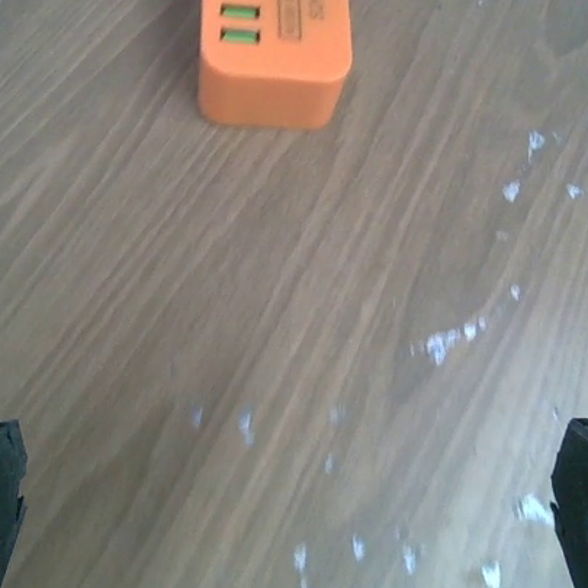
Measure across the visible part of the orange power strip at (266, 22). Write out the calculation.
True size ≈ 4.8 cm
Edge pixels: (202, 20), (350, 25)
Size in the image = √((350 − 202)² + (25 − 20)²) = 148 px
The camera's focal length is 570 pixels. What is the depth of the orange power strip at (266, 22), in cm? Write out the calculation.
Depth = focal length × true size ÷ size in the image = 570 × 4.8 ÷ 148 = 18.5 cm
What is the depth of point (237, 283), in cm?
18.8
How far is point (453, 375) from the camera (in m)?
0.188
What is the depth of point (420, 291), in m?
0.196
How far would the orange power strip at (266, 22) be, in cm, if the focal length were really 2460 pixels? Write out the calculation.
Depth = focal length × true size ÷ size in the image = 2460 × 4.8 ÷ 148 = 79.8 cm
